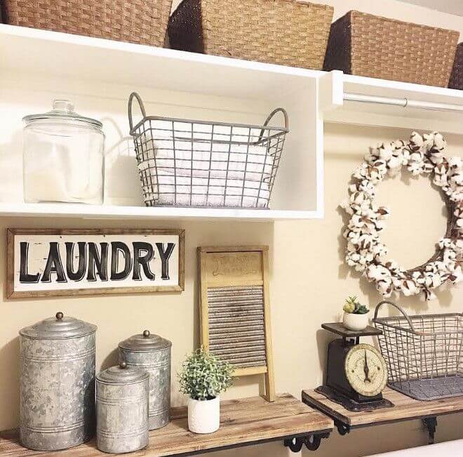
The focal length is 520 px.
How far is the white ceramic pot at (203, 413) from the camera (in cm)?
135.4
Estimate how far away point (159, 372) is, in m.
1.390
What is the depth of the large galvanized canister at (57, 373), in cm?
126.0
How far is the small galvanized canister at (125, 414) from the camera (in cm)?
124.7
